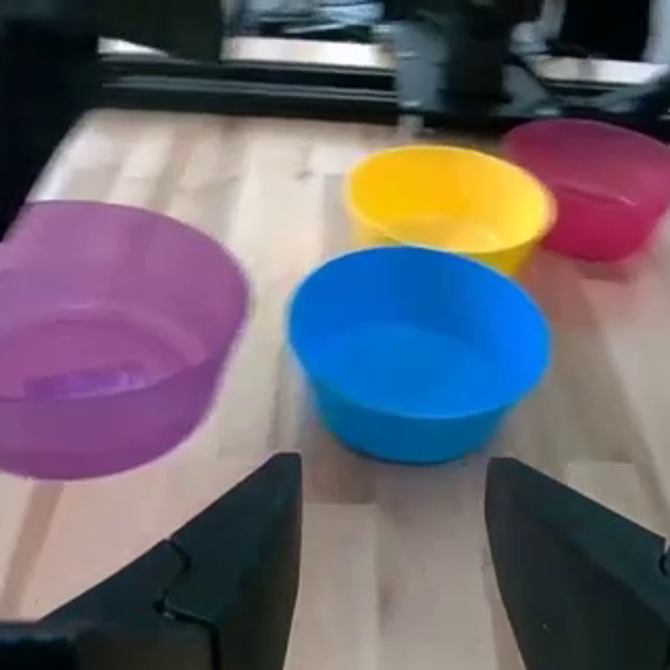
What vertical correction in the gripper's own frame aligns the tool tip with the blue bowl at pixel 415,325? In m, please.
0.044 m down
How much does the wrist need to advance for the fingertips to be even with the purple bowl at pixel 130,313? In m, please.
0.223 m
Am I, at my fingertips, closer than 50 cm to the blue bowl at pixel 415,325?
yes
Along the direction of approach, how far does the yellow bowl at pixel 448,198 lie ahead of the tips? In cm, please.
36.4 cm
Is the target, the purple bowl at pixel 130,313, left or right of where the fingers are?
left
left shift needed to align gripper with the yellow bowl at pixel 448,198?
no
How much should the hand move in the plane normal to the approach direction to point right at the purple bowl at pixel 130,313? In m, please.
0.113 m to the left / 0.025 m down
